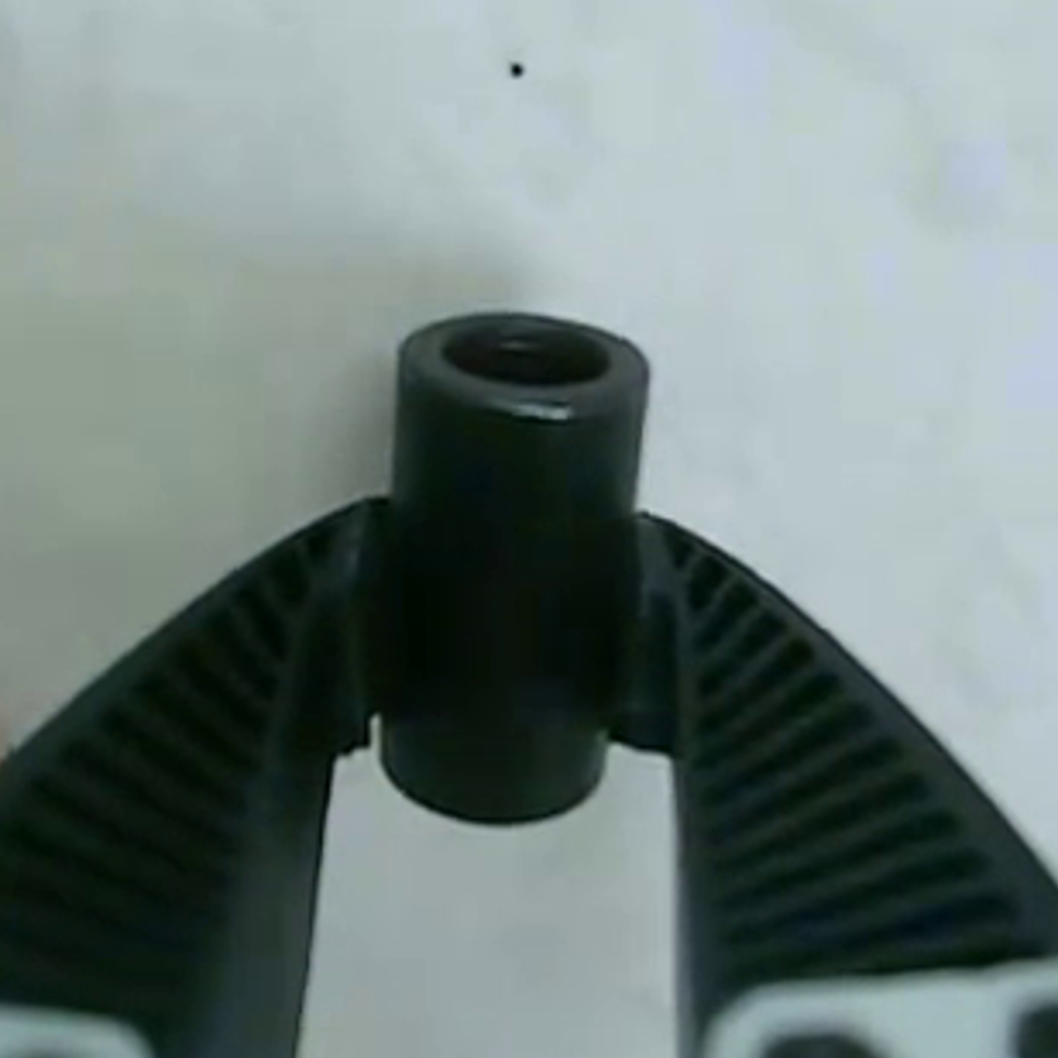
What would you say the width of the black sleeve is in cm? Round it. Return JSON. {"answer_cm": 2}
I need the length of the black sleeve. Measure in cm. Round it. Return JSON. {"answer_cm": 4}
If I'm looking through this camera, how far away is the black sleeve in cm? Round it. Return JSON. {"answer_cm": 11}
